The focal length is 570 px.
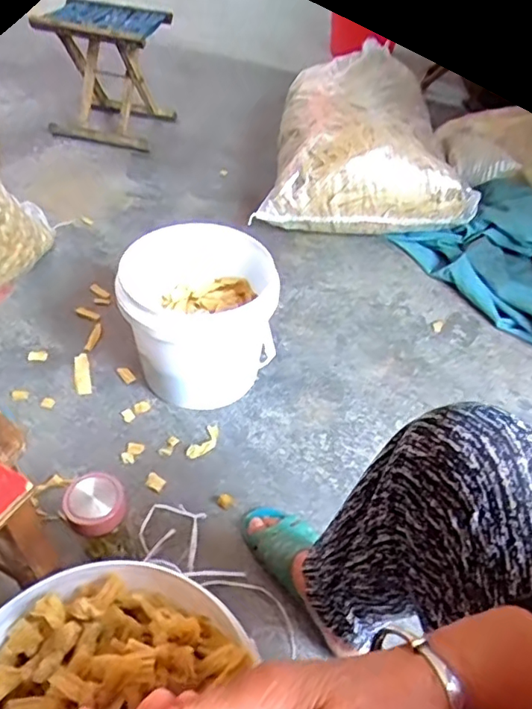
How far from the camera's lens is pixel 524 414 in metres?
1.067

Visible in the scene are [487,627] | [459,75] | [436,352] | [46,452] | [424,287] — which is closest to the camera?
[487,627]

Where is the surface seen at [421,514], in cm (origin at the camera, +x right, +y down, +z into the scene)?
(11.7, 12.0, 43.0)

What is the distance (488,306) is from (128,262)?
2.453ft

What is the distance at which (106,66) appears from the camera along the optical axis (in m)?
1.500

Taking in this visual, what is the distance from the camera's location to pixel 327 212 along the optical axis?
126.7 cm

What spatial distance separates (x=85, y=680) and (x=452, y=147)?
1208mm

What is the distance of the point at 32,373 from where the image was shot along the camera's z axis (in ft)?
3.294

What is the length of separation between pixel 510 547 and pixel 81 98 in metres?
1.538

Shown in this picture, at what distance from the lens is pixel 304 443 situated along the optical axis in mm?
952

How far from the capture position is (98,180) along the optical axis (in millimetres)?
1447

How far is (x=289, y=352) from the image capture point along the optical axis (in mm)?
1086

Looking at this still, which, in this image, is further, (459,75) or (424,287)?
(459,75)

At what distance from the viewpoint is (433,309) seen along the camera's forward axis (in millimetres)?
1222

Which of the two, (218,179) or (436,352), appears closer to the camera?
(436,352)

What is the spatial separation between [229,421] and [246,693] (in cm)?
73.9

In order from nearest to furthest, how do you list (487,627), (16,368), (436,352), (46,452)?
(487,627) → (46,452) → (16,368) → (436,352)

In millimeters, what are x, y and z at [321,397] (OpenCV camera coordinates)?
(100, 77, 1019)

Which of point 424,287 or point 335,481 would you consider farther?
point 424,287

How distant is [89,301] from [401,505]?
33.72 inches

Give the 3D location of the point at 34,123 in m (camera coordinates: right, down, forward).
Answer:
(-0.640, -0.640, 1.581)

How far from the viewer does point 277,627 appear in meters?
0.748

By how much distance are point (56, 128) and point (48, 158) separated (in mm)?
163
